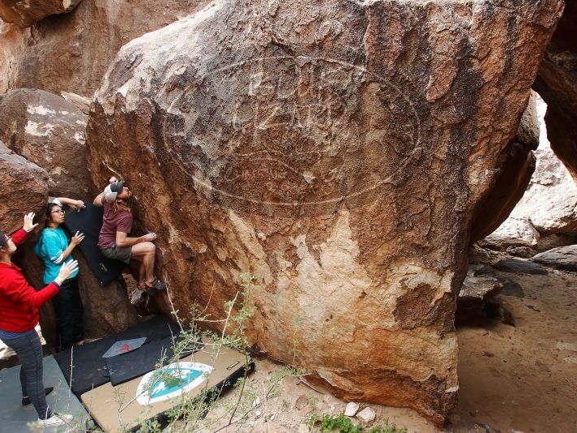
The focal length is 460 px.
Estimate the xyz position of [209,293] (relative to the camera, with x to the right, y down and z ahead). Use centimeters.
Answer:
(-59, 57, 343)

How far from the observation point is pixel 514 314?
179 inches

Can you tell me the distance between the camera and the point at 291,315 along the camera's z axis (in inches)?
117

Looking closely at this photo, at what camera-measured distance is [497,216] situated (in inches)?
211

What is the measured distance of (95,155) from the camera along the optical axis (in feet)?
12.6

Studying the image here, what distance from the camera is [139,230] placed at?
3735 mm

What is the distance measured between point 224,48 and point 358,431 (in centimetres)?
249

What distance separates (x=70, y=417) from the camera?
268 cm

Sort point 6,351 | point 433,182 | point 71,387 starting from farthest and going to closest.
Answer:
1. point 6,351
2. point 71,387
3. point 433,182

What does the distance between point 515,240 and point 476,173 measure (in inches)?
195

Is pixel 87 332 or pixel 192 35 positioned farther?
pixel 87 332

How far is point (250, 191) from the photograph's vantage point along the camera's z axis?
9.68 ft

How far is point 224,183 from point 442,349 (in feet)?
5.49

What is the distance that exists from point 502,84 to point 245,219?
1666 mm

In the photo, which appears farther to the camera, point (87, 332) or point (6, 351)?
point (6, 351)

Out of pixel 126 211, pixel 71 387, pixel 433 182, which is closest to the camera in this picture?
pixel 433 182

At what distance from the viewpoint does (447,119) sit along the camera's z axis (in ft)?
7.90

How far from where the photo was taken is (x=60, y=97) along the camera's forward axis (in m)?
4.42

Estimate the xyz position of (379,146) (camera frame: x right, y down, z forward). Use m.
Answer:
(0.51, -0.39, 2.56)

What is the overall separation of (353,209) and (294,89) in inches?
30.6

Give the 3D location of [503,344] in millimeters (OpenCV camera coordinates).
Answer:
(1861, 1104, 3980)

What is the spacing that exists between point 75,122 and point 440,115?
330 centimetres

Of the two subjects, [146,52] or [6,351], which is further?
[6,351]
